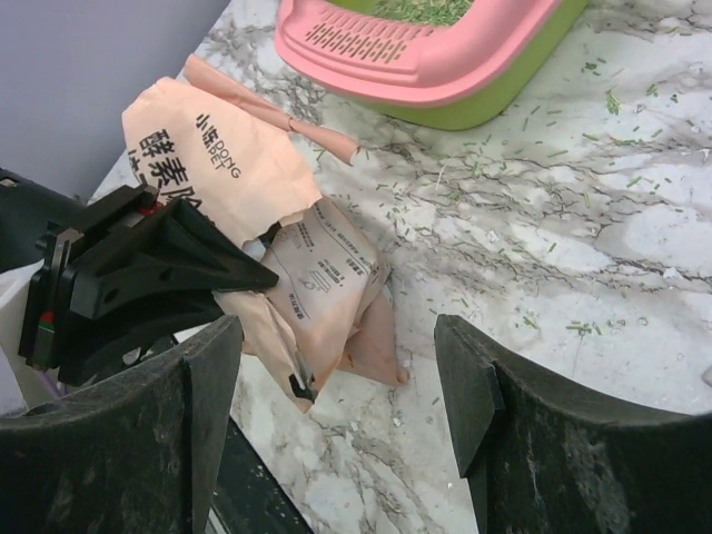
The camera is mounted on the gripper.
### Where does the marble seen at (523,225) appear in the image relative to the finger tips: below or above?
In the image, the marble seen at (523,225) is above the finger tips.

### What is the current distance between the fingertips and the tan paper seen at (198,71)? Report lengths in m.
It measures 0.268m.

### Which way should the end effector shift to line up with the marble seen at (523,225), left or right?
Should be right.

